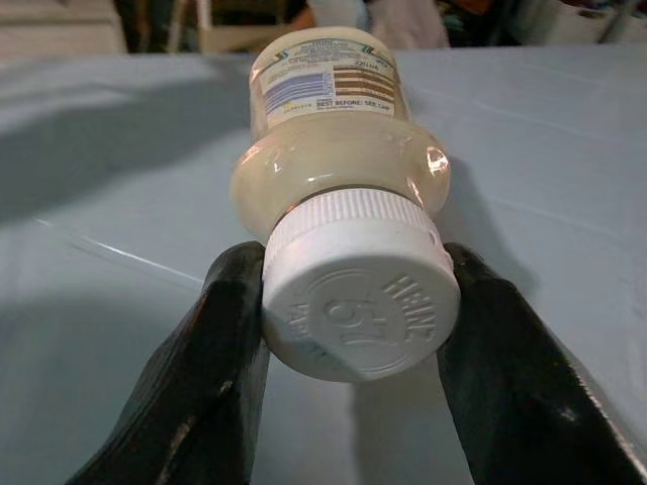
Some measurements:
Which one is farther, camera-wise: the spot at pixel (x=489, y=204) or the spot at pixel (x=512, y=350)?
spot at pixel (x=489, y=204)
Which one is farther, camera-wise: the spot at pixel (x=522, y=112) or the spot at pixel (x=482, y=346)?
spot at pixel (x=522, y=112)
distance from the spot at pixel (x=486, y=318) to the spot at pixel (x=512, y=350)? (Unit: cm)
0.7
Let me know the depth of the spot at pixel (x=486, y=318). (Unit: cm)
6.8
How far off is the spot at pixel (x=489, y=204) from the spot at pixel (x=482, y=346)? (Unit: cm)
16.1
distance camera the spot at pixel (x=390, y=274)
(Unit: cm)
7.1
